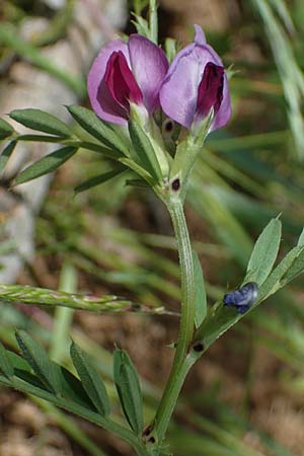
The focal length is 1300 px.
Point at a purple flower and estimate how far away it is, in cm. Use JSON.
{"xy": [196, 85], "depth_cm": 24.8}
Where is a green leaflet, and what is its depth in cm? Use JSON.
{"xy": [129, 390], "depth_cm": 24.1}
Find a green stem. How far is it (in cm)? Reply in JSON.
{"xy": [185, 321], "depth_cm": 24.0}
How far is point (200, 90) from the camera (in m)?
0.246
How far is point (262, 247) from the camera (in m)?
0.247
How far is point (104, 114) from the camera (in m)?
0.254
